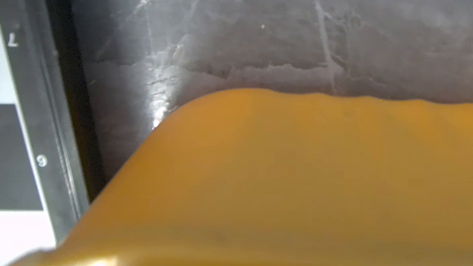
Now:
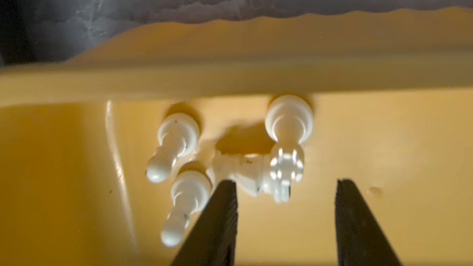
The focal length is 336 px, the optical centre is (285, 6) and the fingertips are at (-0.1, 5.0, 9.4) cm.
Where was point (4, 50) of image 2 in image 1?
[72, 106]
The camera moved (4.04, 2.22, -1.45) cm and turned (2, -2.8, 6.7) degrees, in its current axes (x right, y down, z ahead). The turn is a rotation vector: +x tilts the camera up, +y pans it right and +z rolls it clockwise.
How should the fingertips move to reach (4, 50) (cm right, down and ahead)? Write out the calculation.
Same point in image 1: (72, 106)
Lens distortion: small
Corrected for the turn = (72, 106) rotated by (-2, 2.8, -6.7) degrees = (105, 139)
Disparity in x = 105 - 4 = 101 px
Pixels from centre = 105 - 285 = -180 px
Depth = (focal length * move right - pixels from centre * move ahead) / disparity = (336 * 4.04 - (-180) * (-1.45)) / 101 = (1357.44 - 261) / 101 = 1096.44 / 101 = 10.9 cm
Right of the camera = (x - centre x) * depth / focal length = (4 - 285) * 10.9 / 336 = -9.1 cm
Down from the camera = (y - centre y) * depth / focal length = (50 - 6) * 10.9 / 336 = 1.4 cm
Offset = (right, down, depth) - fingertips = (-9.1, 1.4, 10.9) - (-0.1, 5.0, 9.4) = (-9.0, -3.6, 1.5) cm
Between the fingers? no
